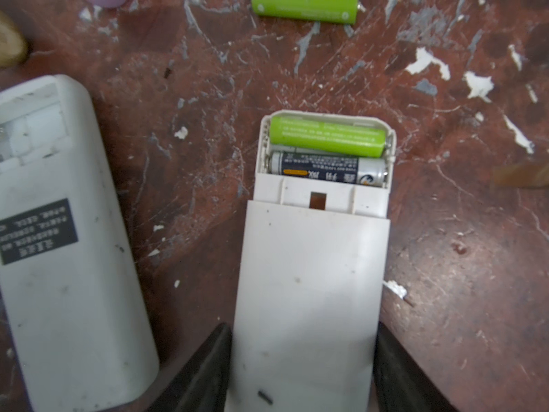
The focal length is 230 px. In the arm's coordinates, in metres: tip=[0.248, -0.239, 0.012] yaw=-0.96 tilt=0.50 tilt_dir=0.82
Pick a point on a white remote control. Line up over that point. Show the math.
White remote control: pixel (308, 278)
Spot straight below the gripper: (299, 338)
Offset right in the image ≈ 0.005 m
Offset up in the image ≈ 0.027 m
Image right, in the arm's axes = (cos(yaw), sin(yaw)) = (cos(-0.96), sin(-0.96)) = (0.574, -0.819)
Image up, in the arm's axes = (-sin(yaw), cos(yaw)) = (0.819, 0.574)
Move = offset right * image right + offset up * image up = 0.005 * (0.574, -0.819) + 0.027 * (0.819, 0.574) = (0.025, 0.011) m
New position = tip + move = (0.248, -0.239) + (0.025, 0.011) = (0.273, -0.228) m
Distance to move = sqrt(0.025^2 + 0.011^2) = 0.027 m
Lined up to begin with (within 0.02 m)? 0.027 >= 0.02, so no
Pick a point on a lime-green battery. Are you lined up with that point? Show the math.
Lime-green battery: pixel (328, 137)
Spot straight below the gripper: (299, 338)
Offset right in the image ≈ 0.011 m
Offset up in the image ≈ 0.074 m
Image right, in the arm's axes = (cos(yaw), sin(yaw)) = (cos(-0.96), sin(-0.96)) = (0.574, -0.819)
Image up, in the arm's axes = (-sin(yaw), cos(yaw)) = (0.819, 0.574)
Move = offset right * image right + offset up * image up = 0.011 * (0.574, -0.819) + 0.074 * (0.819, 0.574) = (0.067, 0.033) m
New position = tip + move = (0.248, -0.239) + (0.067, 0.033) = (0.315, -0.206) m
Distance to move = sqrt(0.067^2 + 0.033^2) = 0.075 m
Lined up (within 0.02 m)? 0.075 >= 0.02, so no
